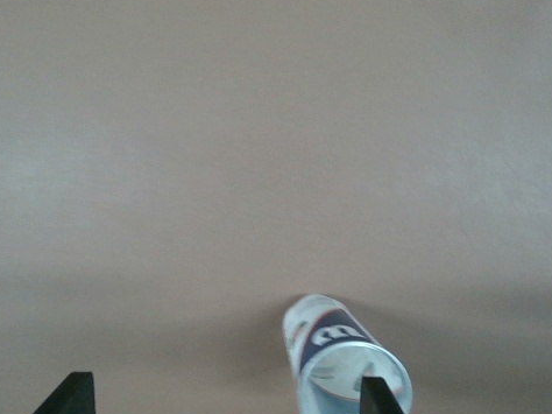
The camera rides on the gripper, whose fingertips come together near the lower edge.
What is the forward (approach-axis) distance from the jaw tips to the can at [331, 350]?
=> ~158 mm
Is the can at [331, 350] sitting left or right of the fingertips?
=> right
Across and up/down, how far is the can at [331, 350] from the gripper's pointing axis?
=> 64 mm right, 38 mm down
